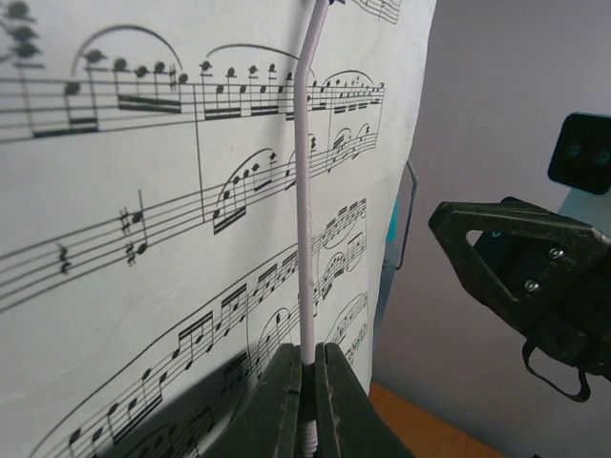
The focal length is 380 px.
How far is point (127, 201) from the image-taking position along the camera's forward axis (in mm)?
54

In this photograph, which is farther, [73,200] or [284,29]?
[284,29]

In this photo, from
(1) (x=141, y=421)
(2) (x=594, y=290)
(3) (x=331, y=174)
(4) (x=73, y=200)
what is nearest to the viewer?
(4) (x=73, y=200)

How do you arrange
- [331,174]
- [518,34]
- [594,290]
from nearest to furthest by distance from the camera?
[331,174]
[594,290]
[518,34]

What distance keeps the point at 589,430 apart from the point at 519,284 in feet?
2.666

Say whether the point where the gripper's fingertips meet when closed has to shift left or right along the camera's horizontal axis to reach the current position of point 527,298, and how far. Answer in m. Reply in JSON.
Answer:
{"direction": "right", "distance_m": 0.116}

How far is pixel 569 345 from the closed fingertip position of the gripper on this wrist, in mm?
158

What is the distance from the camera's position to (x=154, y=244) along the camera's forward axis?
6.1 centimetres

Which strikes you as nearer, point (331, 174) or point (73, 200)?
point (73, 200)

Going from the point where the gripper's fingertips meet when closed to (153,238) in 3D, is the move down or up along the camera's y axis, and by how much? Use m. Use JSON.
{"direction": "up", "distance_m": 0.034}

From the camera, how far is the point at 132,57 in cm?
4.8

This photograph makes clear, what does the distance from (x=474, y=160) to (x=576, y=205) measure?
1.927ft

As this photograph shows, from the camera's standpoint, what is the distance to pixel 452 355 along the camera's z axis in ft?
2.811

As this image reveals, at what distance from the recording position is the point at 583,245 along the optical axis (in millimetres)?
184

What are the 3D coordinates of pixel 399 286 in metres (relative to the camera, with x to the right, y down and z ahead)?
(0.232, 0.135, 0.893)

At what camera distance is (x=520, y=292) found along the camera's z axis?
0.645ft

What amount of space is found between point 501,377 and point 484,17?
2.421 feet

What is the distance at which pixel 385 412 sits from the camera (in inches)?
33.02

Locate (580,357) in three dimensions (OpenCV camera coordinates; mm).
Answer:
(138, 63, 183)

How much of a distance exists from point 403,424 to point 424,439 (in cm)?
5.0

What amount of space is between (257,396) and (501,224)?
16.2cm

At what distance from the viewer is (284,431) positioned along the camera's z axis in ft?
0.190

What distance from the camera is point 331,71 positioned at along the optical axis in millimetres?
109

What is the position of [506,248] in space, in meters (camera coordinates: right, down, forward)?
(0.117, 0.011, 0.213)

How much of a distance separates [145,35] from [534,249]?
212 mm

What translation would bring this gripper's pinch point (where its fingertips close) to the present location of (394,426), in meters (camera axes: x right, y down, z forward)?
(0.200, 0.393, 0.715)
